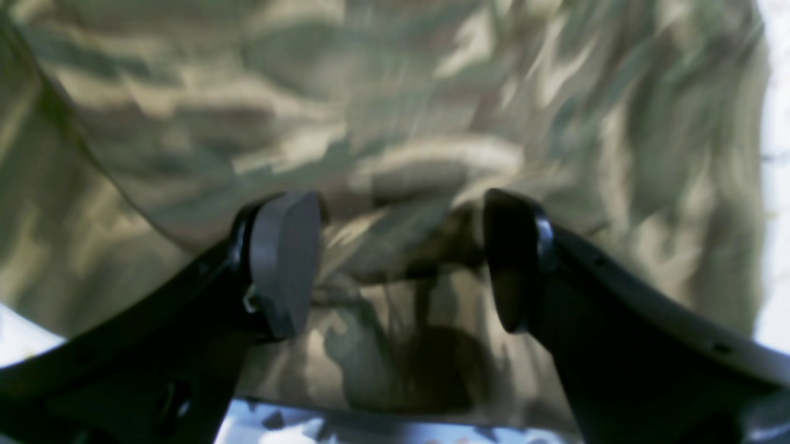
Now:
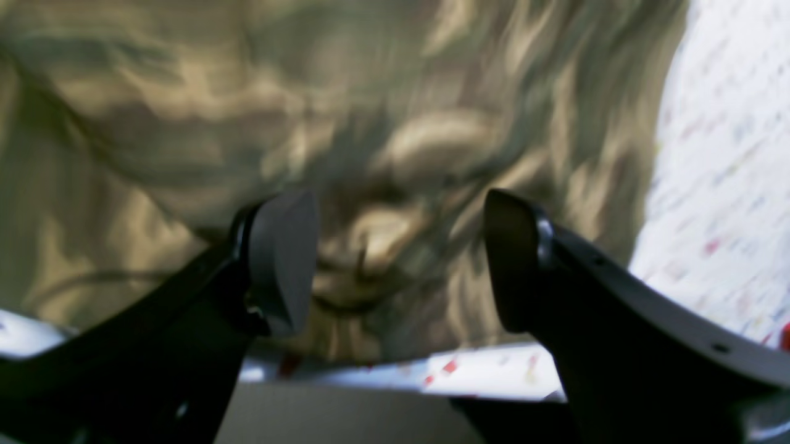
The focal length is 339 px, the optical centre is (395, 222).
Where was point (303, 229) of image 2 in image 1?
on the gripper
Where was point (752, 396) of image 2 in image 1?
on the gripper
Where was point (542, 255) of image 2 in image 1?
on the gripper
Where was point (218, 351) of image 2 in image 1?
on the gripper
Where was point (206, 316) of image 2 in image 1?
on the gripper
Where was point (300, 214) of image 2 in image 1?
on the gripper
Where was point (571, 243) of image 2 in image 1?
on the gripper
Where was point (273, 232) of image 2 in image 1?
on the gripper
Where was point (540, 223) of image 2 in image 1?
on the gripper
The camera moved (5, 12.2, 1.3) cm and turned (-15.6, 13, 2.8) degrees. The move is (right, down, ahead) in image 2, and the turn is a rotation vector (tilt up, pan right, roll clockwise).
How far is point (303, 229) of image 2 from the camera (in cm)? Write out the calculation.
In image 1: it moves with the camera, so can't triangulate
Estimated depth ~ 9.8 cm
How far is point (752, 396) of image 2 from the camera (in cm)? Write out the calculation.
In image 1: it moves with the camera, so can't triangulate
Estimated depth ~ 4.2 cm
